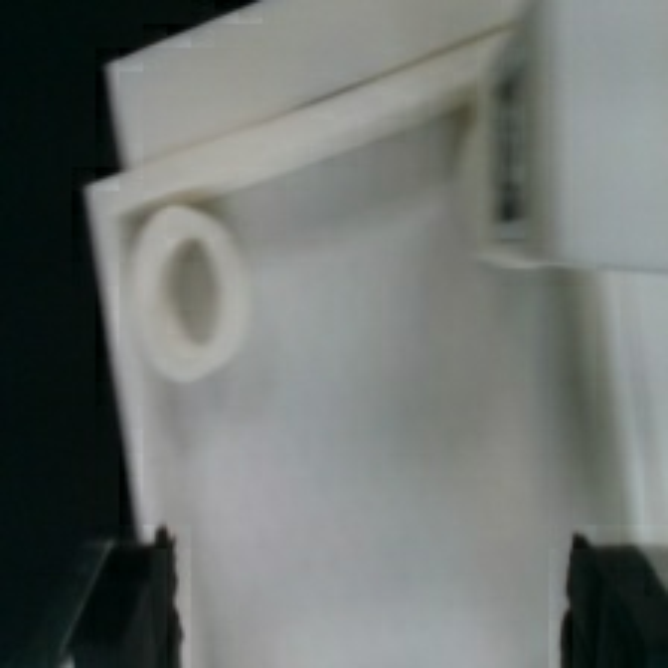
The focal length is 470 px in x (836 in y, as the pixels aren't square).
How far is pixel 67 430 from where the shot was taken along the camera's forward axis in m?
0.18

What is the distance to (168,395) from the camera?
17.4 centimetres

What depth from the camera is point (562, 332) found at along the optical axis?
6.79 inches

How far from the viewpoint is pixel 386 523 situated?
0.587ft

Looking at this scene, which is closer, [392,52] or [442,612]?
[392,52]

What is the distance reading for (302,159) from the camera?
171 millimetres

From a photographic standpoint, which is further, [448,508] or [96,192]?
[448,508]

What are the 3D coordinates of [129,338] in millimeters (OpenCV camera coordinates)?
(-70, 2, 159)

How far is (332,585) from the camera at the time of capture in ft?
0.59

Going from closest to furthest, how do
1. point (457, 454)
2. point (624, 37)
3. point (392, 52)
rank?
point (624, 37), point (392, 52), point (457, 454)

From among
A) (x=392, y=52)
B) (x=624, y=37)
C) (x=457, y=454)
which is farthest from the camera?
(x=457, y=454)

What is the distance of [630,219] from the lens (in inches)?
3.32

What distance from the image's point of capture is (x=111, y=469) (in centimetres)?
18.3

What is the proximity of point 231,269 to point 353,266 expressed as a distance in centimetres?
4.5

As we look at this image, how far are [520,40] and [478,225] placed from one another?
2.99 inches

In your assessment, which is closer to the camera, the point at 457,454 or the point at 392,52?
the point at 392,52

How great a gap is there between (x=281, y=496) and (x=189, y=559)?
0.04 metres

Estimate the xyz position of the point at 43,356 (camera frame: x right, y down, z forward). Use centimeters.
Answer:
(-11.4, 0.6, 18.3)

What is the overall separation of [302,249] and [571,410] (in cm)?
10.4

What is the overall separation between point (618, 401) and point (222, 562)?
0.14 m

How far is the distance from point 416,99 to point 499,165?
0.04m

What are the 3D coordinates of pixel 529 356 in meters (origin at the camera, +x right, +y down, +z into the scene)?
(0.070, 0.006, 0.174)

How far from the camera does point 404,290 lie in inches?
6.90
